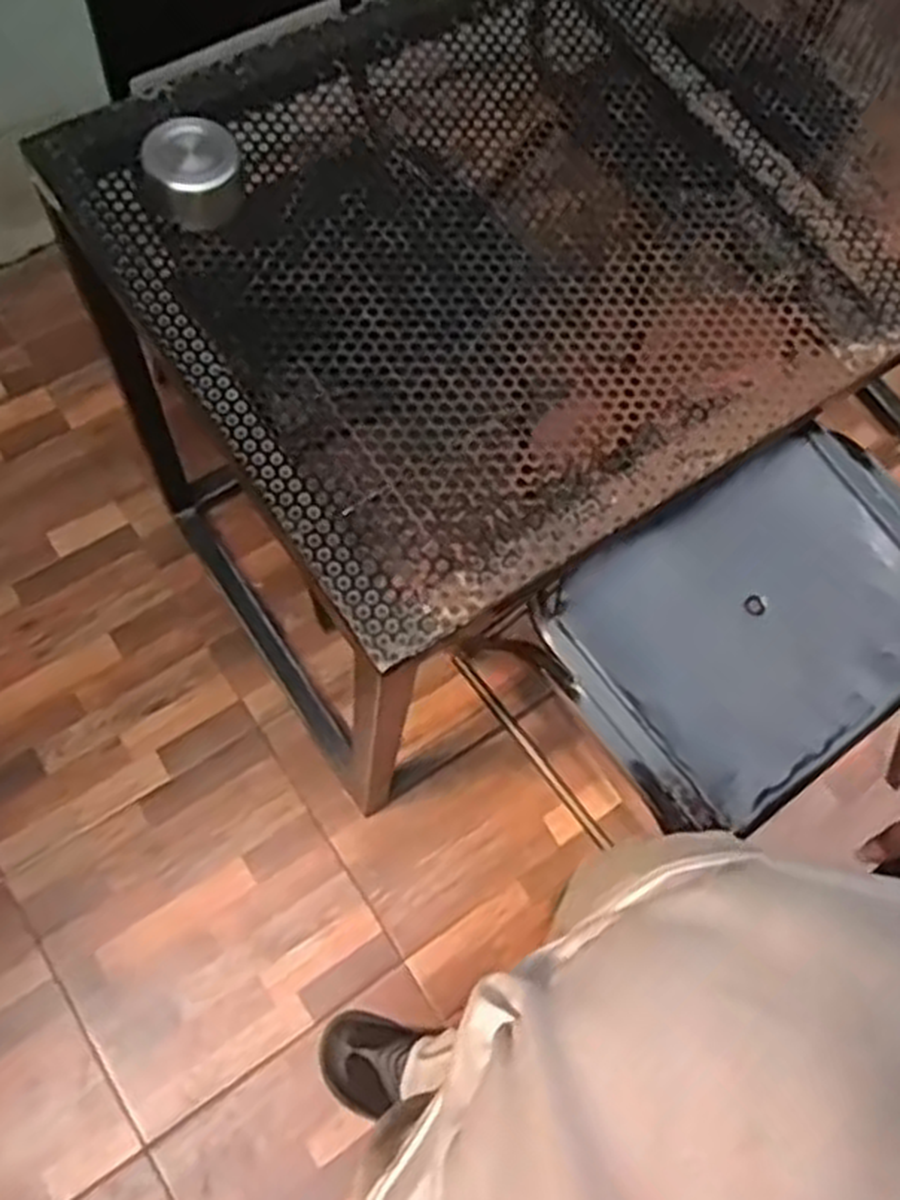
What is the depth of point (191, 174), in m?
0.792
